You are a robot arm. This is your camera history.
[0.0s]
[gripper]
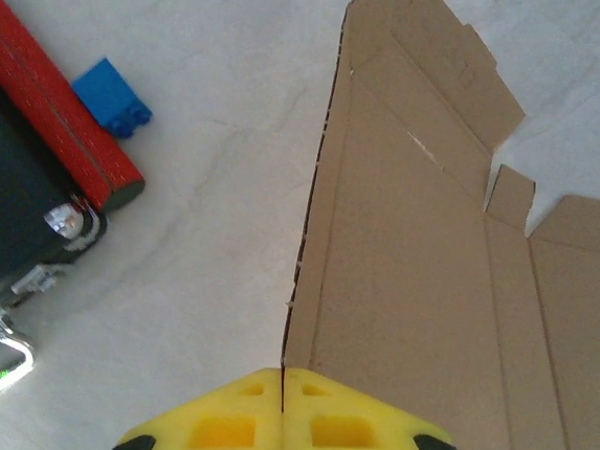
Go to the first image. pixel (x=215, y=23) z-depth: 31.5 centimetres
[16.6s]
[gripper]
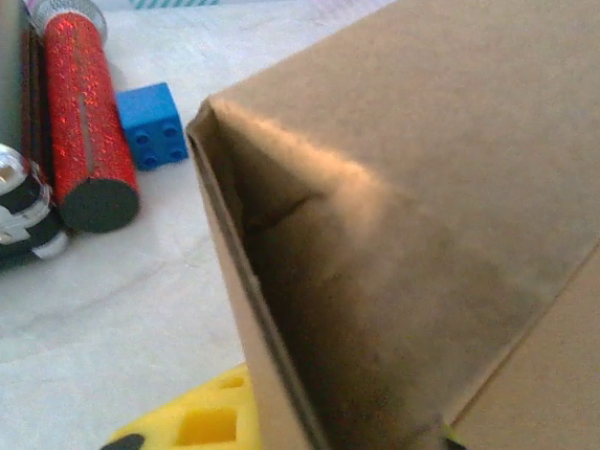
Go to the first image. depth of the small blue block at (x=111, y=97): 27.7 centimetres
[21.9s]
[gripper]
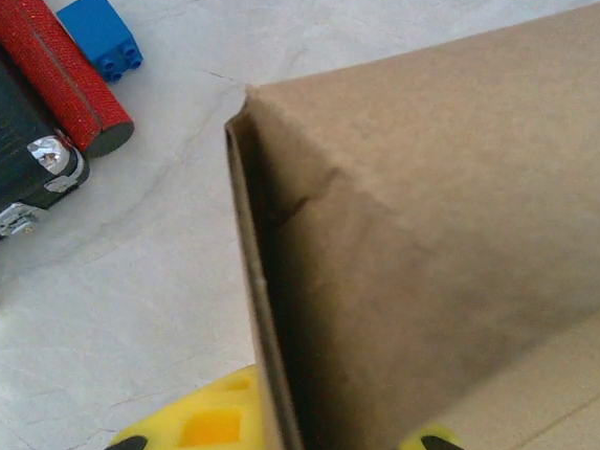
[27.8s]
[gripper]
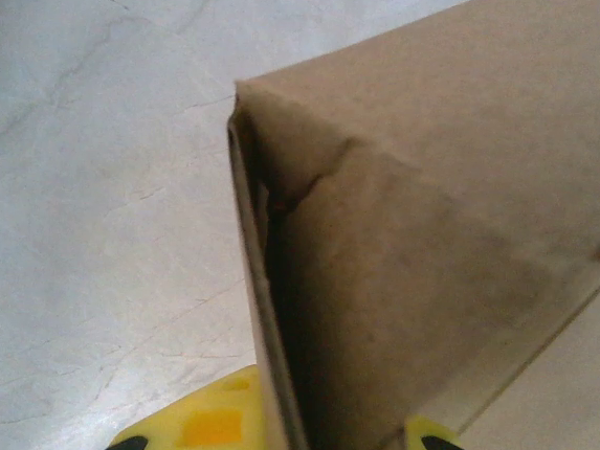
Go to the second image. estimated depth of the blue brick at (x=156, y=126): 22.7 centimetres
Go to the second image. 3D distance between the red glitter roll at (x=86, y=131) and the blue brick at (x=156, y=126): 3.7 centimetres
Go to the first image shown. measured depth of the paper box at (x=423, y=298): 19.6 centimetres
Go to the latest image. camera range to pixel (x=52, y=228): 22.7 centimetres
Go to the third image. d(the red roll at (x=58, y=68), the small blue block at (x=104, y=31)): 3.8 centimetres
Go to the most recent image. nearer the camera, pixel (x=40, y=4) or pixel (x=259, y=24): pixel (x=40, y=4)
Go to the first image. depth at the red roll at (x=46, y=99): 26.8 centimetres
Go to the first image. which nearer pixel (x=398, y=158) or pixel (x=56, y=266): pixel (x=398, y=158)
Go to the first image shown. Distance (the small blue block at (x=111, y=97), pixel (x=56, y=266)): 12.0 centimetres
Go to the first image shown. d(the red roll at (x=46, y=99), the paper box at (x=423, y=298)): 26.7 centimetres
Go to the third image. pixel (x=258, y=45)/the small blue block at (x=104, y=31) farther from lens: pixel (x=258, y=45)
